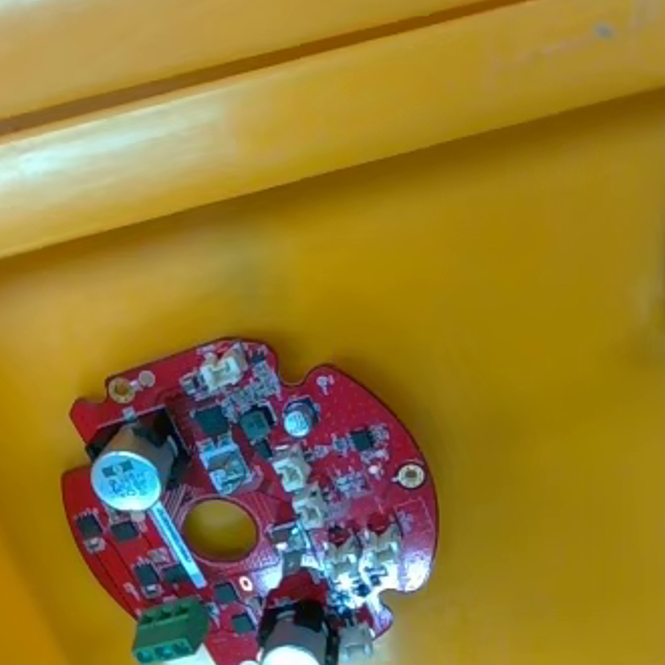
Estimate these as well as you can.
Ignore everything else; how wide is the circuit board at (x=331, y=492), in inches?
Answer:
around 3.5 inches
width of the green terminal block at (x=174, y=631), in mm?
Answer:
around 19 millimeters
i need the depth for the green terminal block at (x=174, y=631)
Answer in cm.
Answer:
around 19.7 centimeters
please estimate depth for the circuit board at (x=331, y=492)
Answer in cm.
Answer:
around 18.9 centimeters
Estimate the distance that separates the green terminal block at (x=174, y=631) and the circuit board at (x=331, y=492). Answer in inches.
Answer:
around 2.1 inches
